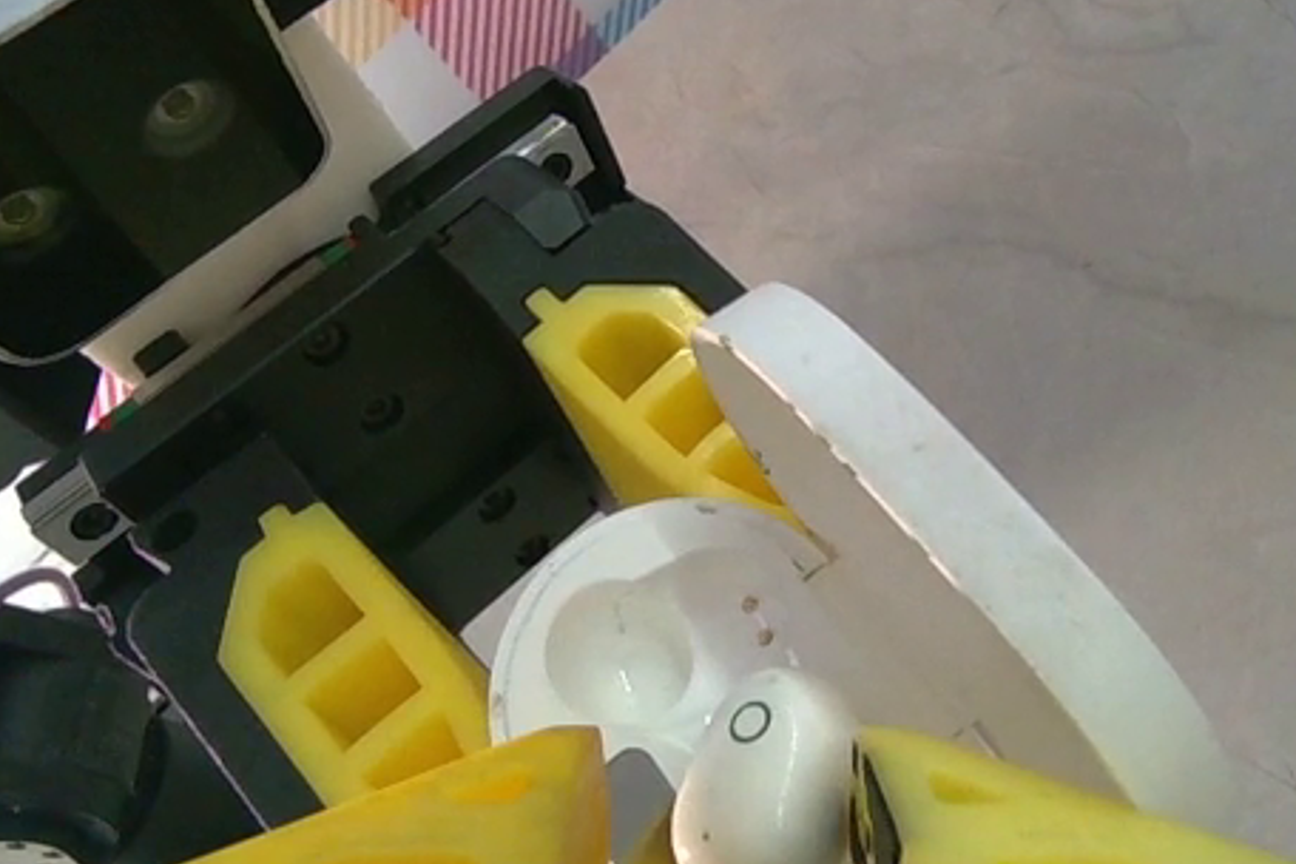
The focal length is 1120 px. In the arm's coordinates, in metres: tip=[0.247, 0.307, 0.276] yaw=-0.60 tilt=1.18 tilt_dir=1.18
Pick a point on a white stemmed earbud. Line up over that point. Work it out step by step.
White stemmed earbud: at (760, 831)
Spot straight below the gripper: (729, 786)
Error right in the image ≈ 0.003 m
Error up in the image ≈ -0.004 m
Image right, in the arm's axes = (cos(yaw), sin(yaw)) = (cos(-0.60), sin(-0.60)) = (0.825, -0.565)
Image up, in the arm's axes = (-sin(yaw), cos(yaw)) = (0.565, 0.825)
Move = error right × image right + error up × image up = 0.003 × (0.825, -0.565) + (-0.004) × (0.565, 0.825) = (0.000, -0.005) m
New position = tip + move = (0.247, 0.307) + (0.000, -0.005) = (0.247, 0.302) m
Distance to move = √(0.000² + (-0.005)²) = 0.005 m
Lined up to begin with (within 0.02 m)? 0.005 < 0.02, so yes
